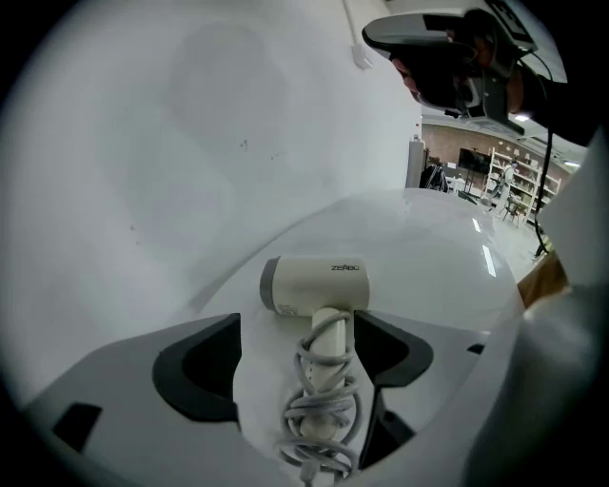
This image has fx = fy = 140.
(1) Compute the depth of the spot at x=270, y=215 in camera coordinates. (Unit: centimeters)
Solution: 37 centimeters
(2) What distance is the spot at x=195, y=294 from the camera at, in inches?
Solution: 11 inches
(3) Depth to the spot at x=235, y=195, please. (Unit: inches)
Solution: 11 inches
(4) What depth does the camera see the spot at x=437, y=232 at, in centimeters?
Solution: 33 centimeters
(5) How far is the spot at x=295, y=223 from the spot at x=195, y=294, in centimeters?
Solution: 33 centimeters
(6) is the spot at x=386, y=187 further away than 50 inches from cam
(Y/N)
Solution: N
